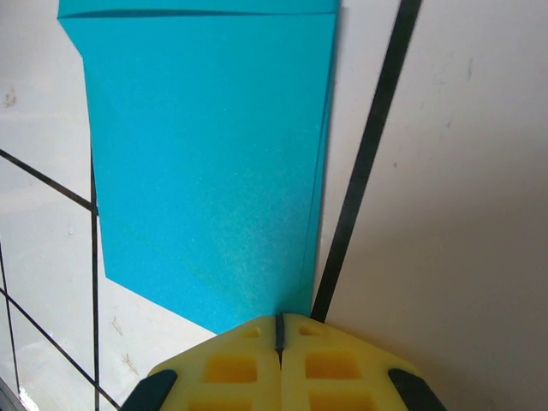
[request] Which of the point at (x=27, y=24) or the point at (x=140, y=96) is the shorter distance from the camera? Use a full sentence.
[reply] Comparing the point at (x=27, y=24) and the point at (x=140, y=96), the smaller distance from the camera belongs to the point at (x=140, y=96).
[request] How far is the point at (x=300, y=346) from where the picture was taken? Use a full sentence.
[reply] From where the picture was taken, the point at (x=300, y=346) is about 72 mm away.
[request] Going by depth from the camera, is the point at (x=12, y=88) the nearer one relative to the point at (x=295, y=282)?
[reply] No
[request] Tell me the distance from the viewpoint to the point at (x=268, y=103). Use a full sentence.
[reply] From the look of it, the point at (x=268, y=103) is 80 mm from the camera.
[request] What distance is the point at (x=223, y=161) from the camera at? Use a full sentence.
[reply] The point at (x=223, y=161) is at a depth of 92 mm.
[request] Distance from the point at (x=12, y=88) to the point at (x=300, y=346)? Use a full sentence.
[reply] The distance separating the point at (x=300, y=346) and the point at (x=12, y=88) is roughly 167 mm.
